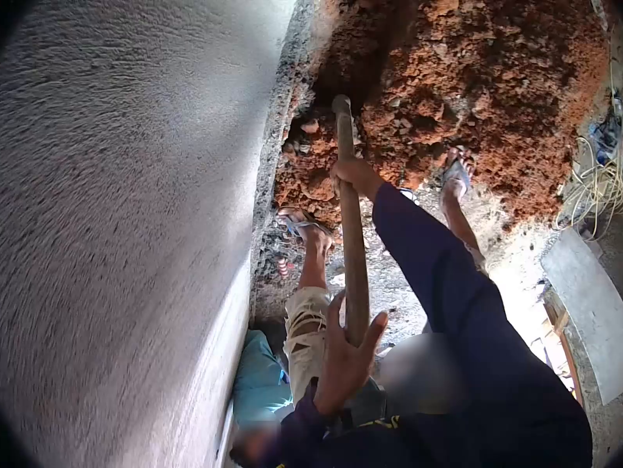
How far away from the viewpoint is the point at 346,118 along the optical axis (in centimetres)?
58.2

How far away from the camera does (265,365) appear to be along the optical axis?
110.1cm

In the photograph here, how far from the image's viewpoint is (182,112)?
0.21 meters

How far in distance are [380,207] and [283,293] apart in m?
0.92

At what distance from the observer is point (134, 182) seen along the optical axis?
169 mm

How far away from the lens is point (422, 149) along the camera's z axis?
25.54 inches

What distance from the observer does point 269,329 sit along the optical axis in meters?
1.34

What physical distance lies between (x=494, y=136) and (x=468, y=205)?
0.995 feet

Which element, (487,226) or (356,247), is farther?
(487,226)

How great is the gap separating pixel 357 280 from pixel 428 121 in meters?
0.60

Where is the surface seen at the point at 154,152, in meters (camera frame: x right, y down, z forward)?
(-0.152, -0.077, 0.185)

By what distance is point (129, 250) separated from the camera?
183 millimetres

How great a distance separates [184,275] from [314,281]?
46.9 cm

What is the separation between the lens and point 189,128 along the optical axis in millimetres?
233

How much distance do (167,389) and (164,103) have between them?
41.5cm

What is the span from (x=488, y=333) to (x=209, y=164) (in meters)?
0.41

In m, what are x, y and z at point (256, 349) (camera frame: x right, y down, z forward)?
(-0.297, 0.604, 1.140)

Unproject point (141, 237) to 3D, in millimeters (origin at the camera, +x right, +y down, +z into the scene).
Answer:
(-175, 4, 201)

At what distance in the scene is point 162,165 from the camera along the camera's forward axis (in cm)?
20.6
